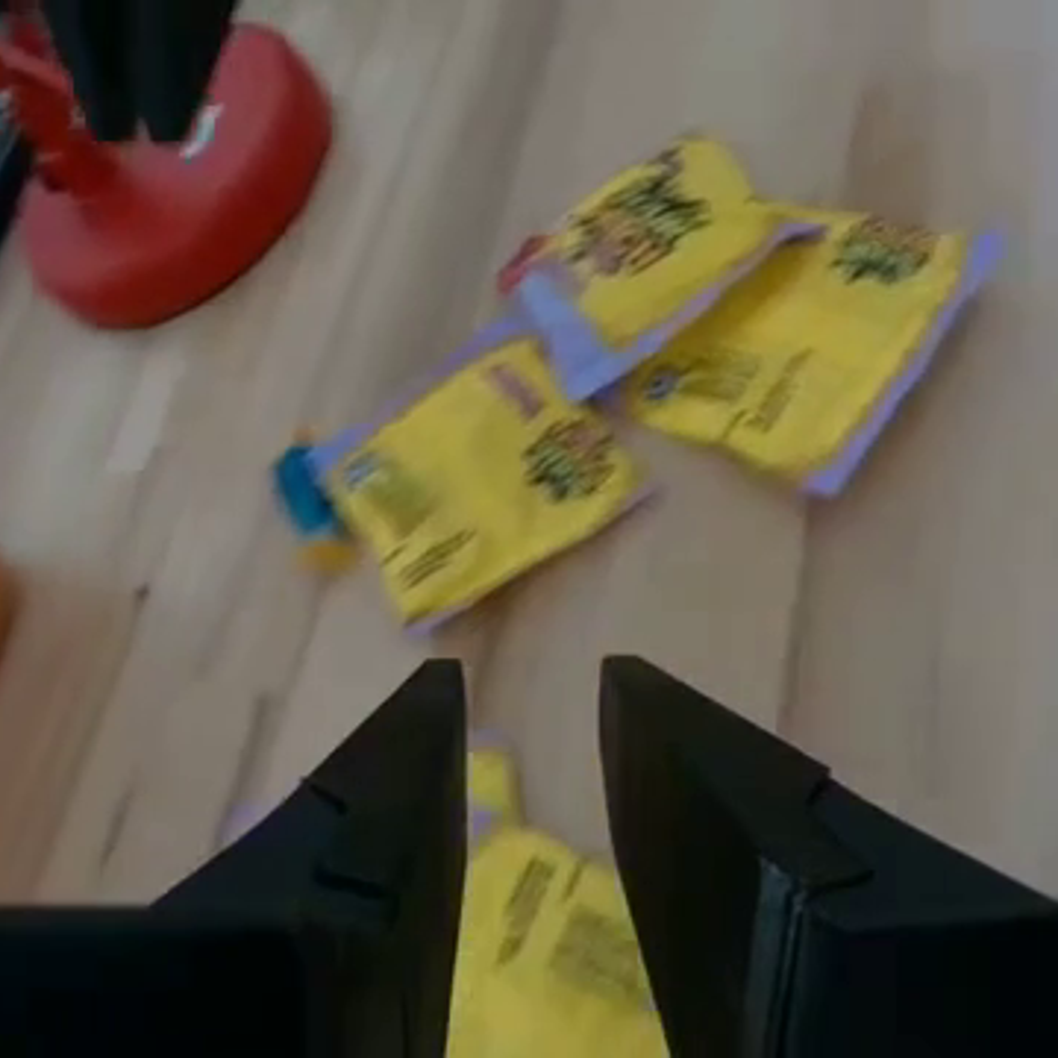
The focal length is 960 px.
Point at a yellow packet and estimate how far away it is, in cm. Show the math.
Location: (489, 480)
Edges: (369, 549), (577, 405)
Apparent size = √((577 - 369)² + (549 - 405)²) = 253 px
Real size ≈ 7.2 cm
Depth = focal length · real size / apparent size = 960 · 7.2 / 253 = 27.3 cm
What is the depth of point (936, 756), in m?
0.20
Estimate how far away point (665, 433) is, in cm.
26.2
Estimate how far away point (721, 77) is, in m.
0.31
